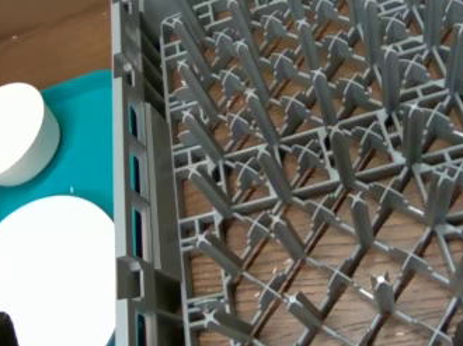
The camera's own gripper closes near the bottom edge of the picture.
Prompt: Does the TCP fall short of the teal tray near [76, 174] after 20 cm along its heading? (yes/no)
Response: Yes.

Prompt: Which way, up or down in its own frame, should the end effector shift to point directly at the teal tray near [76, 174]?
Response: Move the gripper down.

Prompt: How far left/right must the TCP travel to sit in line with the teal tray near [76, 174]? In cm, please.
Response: I'd say 17.0 cm left.

